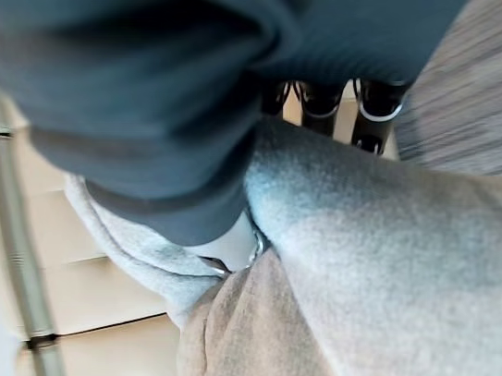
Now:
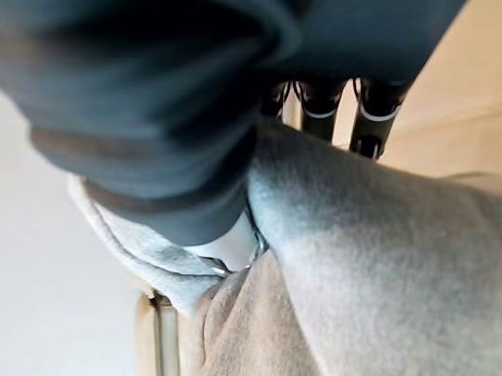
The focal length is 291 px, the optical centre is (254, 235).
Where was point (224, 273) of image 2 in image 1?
moved
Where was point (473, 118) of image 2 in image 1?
hidden
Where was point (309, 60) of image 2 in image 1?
on the gripper
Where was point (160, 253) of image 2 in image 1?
moved
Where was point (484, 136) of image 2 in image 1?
hidden
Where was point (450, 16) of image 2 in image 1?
on the gripper
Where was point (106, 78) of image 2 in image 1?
on the gripper
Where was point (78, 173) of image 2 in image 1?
on the gripper
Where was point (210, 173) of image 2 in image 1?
on the gripper
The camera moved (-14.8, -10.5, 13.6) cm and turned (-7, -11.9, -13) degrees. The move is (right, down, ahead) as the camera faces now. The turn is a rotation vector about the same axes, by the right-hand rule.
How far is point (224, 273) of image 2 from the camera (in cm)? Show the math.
Match in image 1: it moved, so can't triangulate
Depth ≈ 10.8 cm
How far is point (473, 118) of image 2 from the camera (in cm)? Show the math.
Match in image 1: hidden, so can't triangulate
Depth ≈ 33.2 cm
